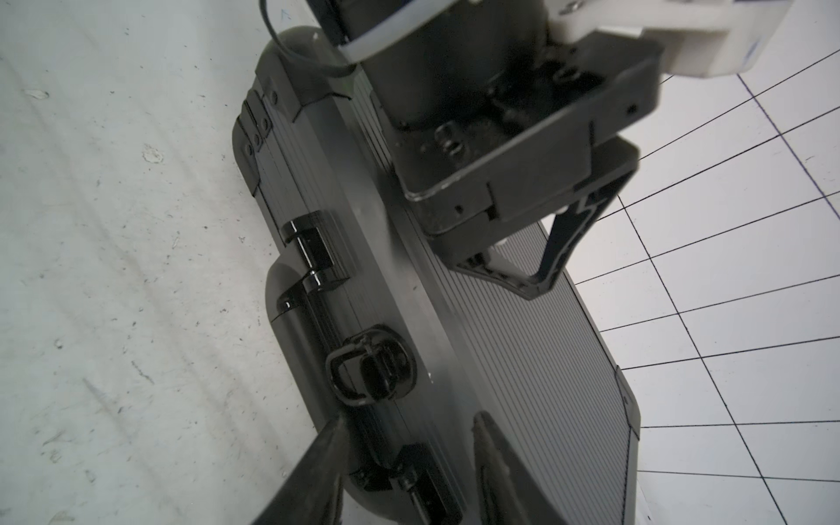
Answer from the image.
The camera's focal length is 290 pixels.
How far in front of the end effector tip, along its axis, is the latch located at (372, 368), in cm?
Approx. 3.4 cm.

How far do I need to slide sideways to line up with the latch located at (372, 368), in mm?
Probably 17 mm to the left.

